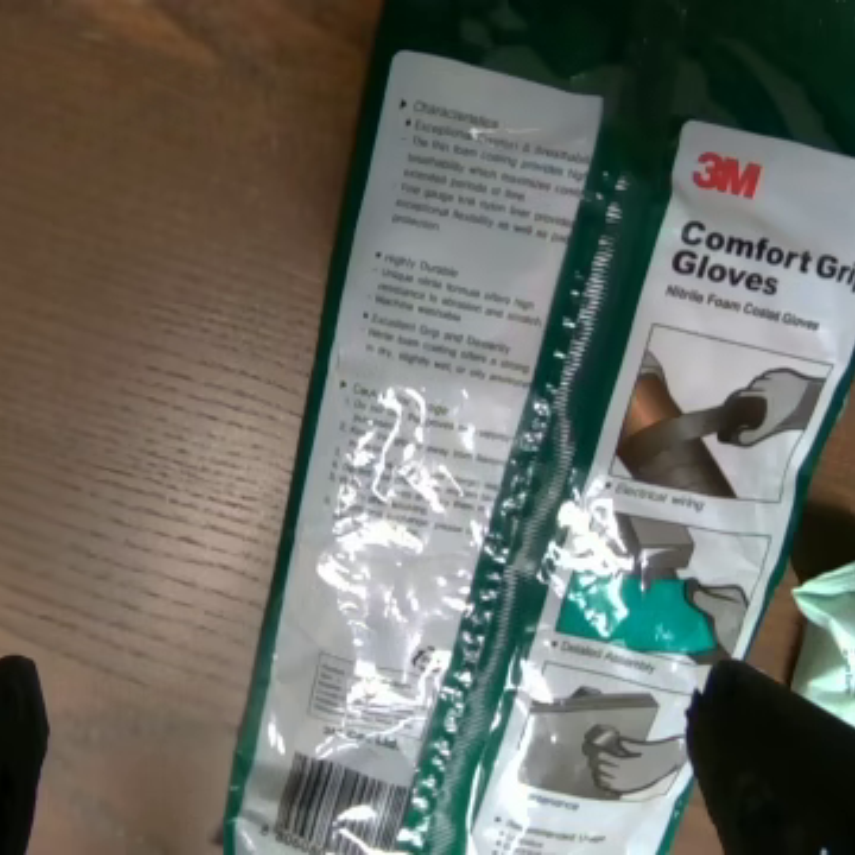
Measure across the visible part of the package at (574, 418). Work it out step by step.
Actual size ≈ 12.9 cm
Edge pixels: (313, 368), (810, 464)
Apparent size = √((810 − 313)² + (464 − 368)²) = 506 px
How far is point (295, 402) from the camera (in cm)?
21.1
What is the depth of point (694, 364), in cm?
18.7
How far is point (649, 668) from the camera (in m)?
0.208
